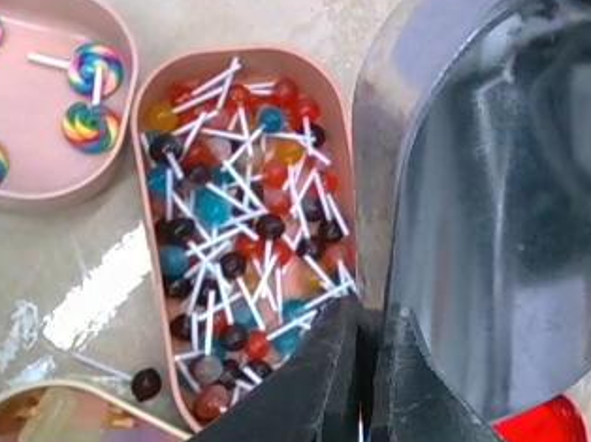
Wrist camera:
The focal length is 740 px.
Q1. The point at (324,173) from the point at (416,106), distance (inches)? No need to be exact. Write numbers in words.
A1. eleven inches

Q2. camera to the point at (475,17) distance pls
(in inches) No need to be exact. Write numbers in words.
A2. four inches

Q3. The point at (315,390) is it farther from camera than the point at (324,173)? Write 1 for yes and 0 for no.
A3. 0

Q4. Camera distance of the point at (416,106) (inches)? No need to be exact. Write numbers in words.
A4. four inches

